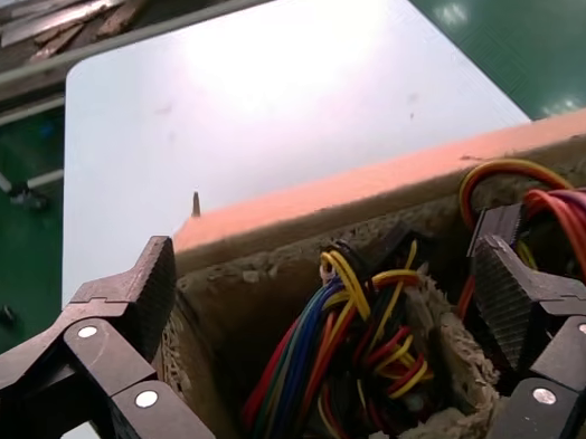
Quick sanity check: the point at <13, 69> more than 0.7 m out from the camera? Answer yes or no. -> Yes
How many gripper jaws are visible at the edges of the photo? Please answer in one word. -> Two
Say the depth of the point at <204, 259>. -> 0.190 m
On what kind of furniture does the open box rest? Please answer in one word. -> Table
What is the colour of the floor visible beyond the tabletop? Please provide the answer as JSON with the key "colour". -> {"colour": "green"}
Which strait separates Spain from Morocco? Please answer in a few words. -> The Strait of Gibraltar
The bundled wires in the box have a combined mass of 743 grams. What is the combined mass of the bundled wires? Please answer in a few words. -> 743 grams
